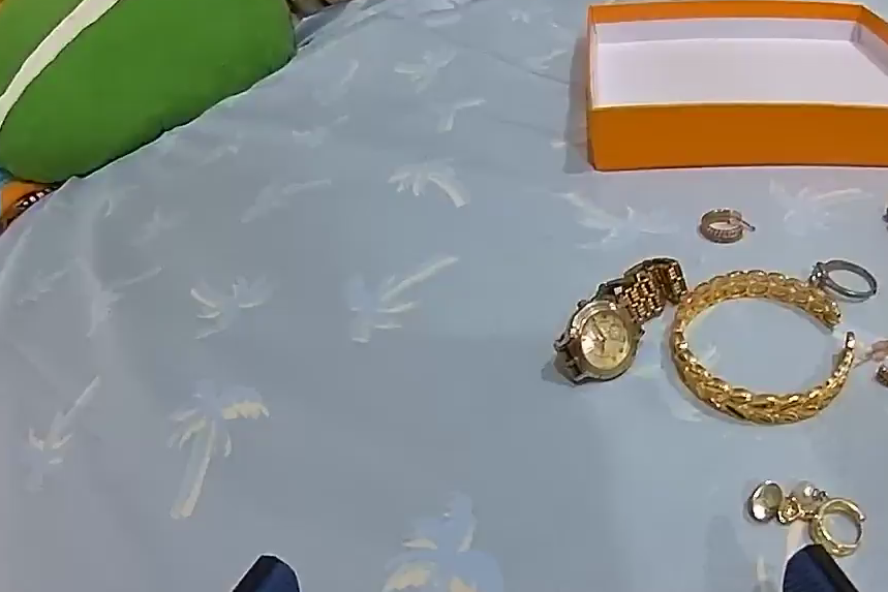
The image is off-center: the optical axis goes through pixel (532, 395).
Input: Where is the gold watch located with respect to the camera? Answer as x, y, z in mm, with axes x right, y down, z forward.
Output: (17, -9, 184)
